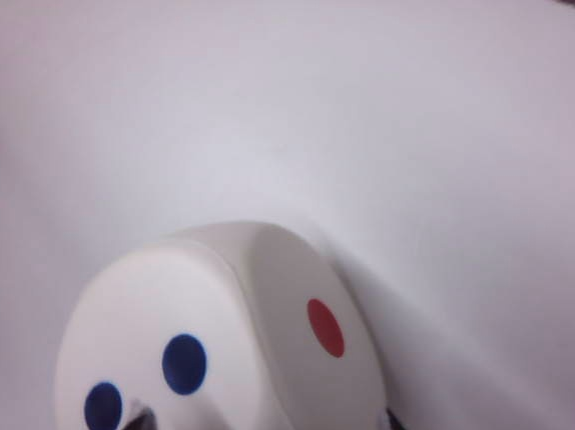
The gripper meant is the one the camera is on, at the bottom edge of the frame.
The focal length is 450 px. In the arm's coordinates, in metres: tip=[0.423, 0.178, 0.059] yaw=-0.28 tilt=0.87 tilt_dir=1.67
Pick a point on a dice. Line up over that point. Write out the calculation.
Dice: at (221, 329)
Spot straight below the gripper: (312, 403)
Offset right in the picture ≈ -0.021 m
Offset up in the picture ≈ 0.019 m
Picture right, in the arm's axes = (cos(yaw), sin(yaw)) = (cos(-0.28), sin(-0.28)) = (0.961, -0.276)
Picture up, in the arm's axes = (-sin(yaw), cos(yaw)) = (0.276, 0.961)
Move = offset right * picture right + offset up * picture up = -0.021 * (0.961, -0.276) + 0.019 * (0.276, 0.961) = (-0.015, 0.024) m
New position = tip + move = (0.423, 0.178) + (-0.015, 0.024) = (0.408, 0.202) m
Distance to move = sqrt((-0.015)^2 + 0.024^2) = 0.028 m
Lined up already (within 0.02 m)? 0.028 >= 0.02, so no
